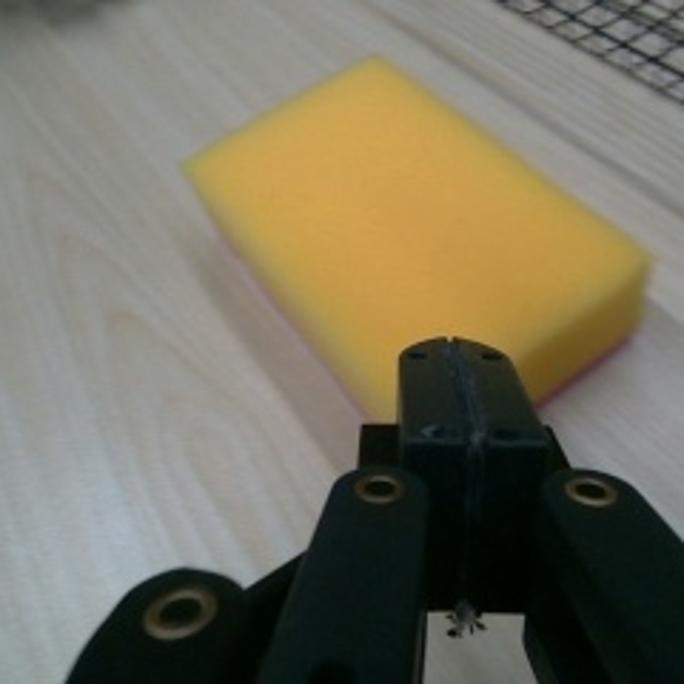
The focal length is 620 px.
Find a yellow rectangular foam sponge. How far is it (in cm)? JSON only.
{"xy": [411, 240], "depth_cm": 14.8}
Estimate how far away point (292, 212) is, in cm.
15.9
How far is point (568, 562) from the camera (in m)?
0.06
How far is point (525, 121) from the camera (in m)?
0.20
